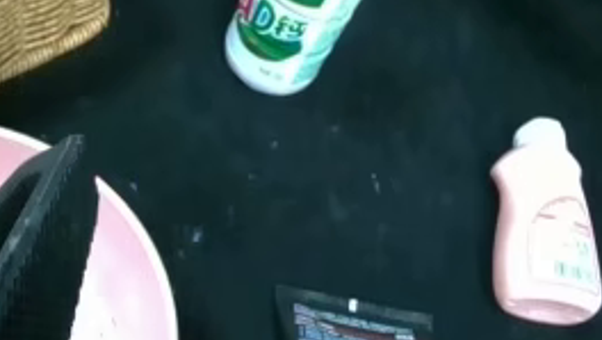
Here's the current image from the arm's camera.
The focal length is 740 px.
Prompt: Please report the distance between the lens and the spot at <539, 170>. [mm] Leave out the unit.
Response: 386

Prompt: Estimate how far from the lens the spot at <411, 144> is. [mm] Leave out the unit.
Response: 395

Prompt: Check: the spot at <516, 106> nearer than 200 mm to camera?
Response: No.

Prompt: How far does the spot at <30, 192> lie from the point of view of this shot? [mm] Leave out the unit.
Response: 99

Prompt: Give the depth of the spot at <254, 133> relative to the camera. [mm] Leave out the unit.
Response: 364

Prompt: At what distance from the camera does the spot at <484, 87> appear? [mm] Leave out the unit.
Response: 436

